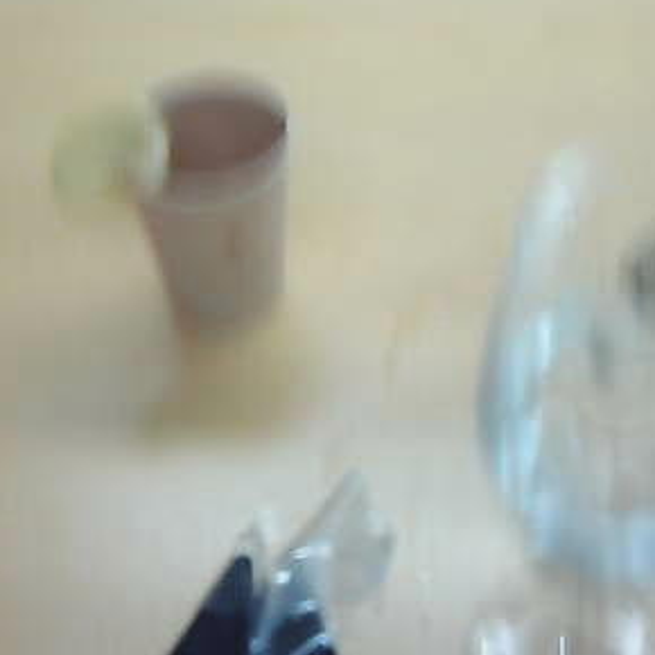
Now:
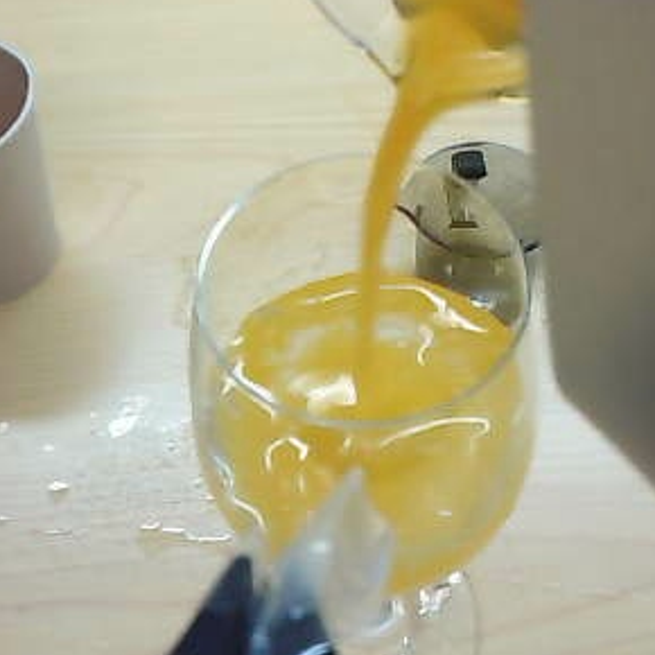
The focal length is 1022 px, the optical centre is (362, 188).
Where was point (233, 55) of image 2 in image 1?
[461, 138]
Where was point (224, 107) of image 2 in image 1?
[449, 184]
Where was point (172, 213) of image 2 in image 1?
[394, 275]
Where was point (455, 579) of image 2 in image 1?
out of view
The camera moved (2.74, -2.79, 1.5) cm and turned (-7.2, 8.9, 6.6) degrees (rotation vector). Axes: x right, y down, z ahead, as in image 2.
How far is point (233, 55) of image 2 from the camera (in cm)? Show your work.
Same point in image 1: (461, 138)
Lens distortion: small
Corrected for the turn = (461, 138) rotated by (7.2, -8.9, -6.6) degrees = (288, 6)
Parallax in x = 288 - 233 = 55 px
Pixels from centre = 288 - 362 = -74 px
Depth = (focal length * move right - pixels from centre * move ahead) / parallax = (1022 * 2.74 - (-74) * 1.5) / 55 = (2800.28 - (-111)) / 55 = 2911.28 / 55 = 52.9 cm
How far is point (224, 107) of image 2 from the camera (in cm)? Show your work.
Same point in image 1: (449, 184)
Lens distortion: small
Corrected for the turn = (449, 184) rotated by (7.2, -8.9, -6.6) degrees = (282, 54)
Parallax in x = 282 - 224 = 58 px
Pixels from centre = 282 - 362 = -80 px
Depth = (focal length * move right - pixels from centre * move ahead) / parallax = (1022 * 2.74 - (-80) * 1.5) / 58 = (2800.28 - (-120)) / 58 = 2920.28 / 58 = 50.3 cm
